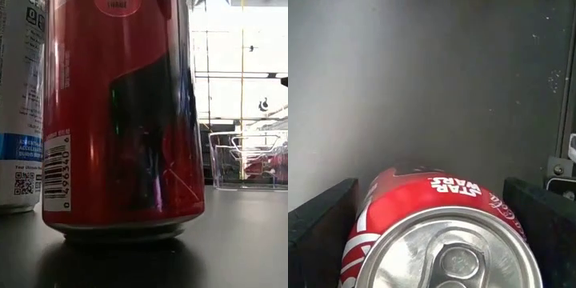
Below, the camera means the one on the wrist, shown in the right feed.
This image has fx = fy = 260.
| fingertip-to-red soda can at pixel (430, 201) distance | 4 centimetres. |
